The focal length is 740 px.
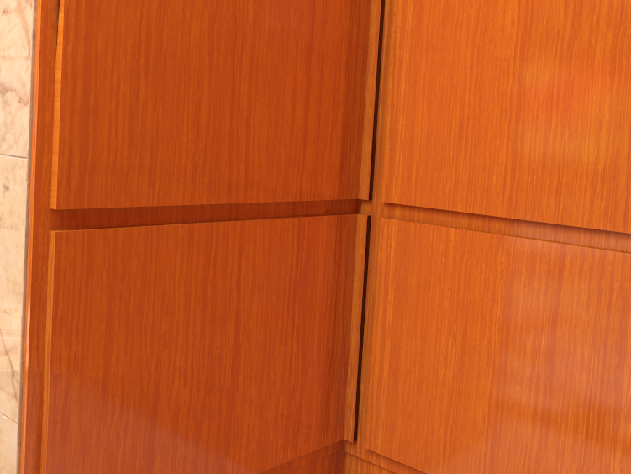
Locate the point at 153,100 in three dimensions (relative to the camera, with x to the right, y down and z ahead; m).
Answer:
(-0.39, -0.33, 1.78)

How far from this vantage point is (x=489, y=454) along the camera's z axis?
217 cm

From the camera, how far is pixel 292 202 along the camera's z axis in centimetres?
223

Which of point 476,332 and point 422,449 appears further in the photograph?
point 422,449

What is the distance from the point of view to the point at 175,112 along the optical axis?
1.83 metres

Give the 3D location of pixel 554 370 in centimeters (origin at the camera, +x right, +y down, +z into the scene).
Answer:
(63, 35, 202)

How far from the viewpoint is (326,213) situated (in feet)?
7.72

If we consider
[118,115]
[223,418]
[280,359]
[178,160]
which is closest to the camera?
[118,115]

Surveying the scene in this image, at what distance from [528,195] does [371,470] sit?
1064 millimetres

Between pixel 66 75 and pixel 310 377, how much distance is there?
122 cm

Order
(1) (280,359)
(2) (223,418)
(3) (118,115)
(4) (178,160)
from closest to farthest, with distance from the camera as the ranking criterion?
(3) (118,115) < (4) (178,160) < (2) (223,418) < (1) (280,359)

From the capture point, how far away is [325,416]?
2.44 metres

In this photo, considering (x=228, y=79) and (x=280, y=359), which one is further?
(x=280, y=359)

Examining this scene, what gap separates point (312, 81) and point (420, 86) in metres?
0.33

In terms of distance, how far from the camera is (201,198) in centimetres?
193

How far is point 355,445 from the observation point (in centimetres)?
252

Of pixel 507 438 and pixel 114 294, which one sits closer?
pixel 114 294

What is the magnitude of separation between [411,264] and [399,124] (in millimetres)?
432

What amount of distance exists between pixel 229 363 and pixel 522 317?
2.67 ft

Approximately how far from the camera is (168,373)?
1.93 metres

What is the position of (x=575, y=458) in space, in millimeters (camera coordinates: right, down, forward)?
(675, 571, 2001)

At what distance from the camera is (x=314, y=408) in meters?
2.40

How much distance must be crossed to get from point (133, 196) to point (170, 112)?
231 mm
